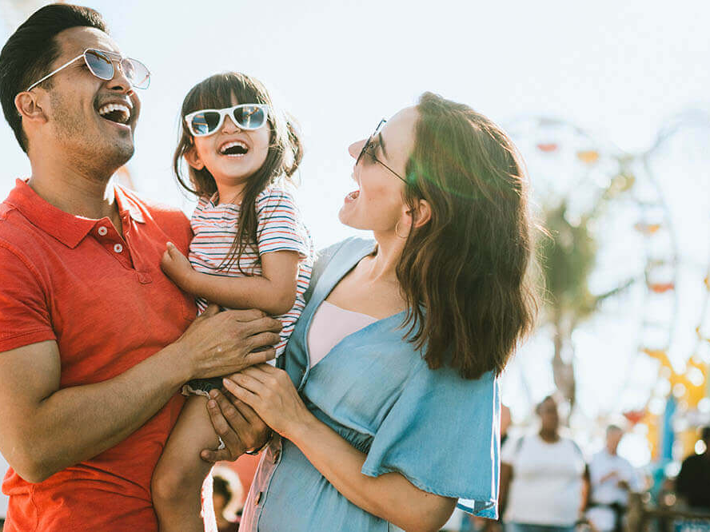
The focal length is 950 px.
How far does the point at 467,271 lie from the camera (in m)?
2.27

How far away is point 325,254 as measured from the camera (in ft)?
9.30

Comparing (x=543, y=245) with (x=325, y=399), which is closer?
(x=325, y=399)

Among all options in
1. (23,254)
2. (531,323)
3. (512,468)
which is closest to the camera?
(23,254)

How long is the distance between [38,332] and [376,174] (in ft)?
3.05

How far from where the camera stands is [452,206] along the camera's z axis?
2.31m

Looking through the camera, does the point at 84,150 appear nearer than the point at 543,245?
Yes

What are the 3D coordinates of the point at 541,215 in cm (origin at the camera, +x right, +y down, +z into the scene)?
(50, -14, 263)

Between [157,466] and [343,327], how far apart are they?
1.88 feet

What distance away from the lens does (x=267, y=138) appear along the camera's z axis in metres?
2.60

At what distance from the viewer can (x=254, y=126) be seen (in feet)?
8.37

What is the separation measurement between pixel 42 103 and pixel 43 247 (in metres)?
0.44

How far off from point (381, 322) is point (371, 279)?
196 mm

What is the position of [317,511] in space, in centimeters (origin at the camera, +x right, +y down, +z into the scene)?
(-9, 58, 226)

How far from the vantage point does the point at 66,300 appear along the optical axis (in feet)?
6.81

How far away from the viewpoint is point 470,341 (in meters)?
2.22

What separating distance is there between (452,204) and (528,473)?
5580 mm

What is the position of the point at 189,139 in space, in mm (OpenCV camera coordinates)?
(-467, -359, 2671)

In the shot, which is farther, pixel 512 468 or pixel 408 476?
pixel 512 468

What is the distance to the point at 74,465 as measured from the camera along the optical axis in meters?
2.06

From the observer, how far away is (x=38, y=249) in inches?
81.5

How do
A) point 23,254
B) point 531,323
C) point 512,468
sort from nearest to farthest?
point 23,254 < point 531,323 < point 512,468

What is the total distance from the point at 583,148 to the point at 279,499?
2219cm
